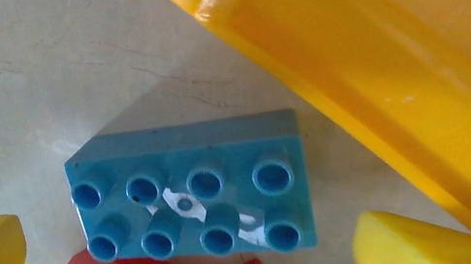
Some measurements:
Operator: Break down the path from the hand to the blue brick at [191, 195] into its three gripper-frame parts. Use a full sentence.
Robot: The TCP reaches the blue brick at [191, 195] after a tool-frame translation of 0.1 cm right, 0.5 cm up and 0.8 cm forward.
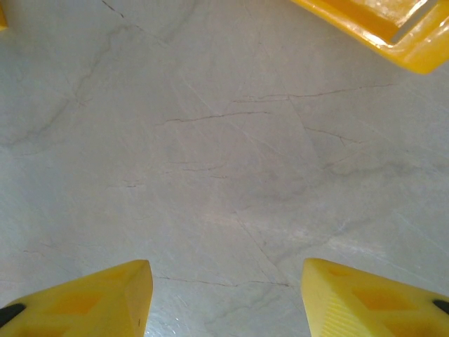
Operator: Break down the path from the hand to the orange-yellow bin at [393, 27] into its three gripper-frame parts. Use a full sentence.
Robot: The TCP reaches the orange-yellow bin at [393, 27] after a tool-frame translation of 6.4 cm right, 7.5 cm up and 5.0 cm forward.
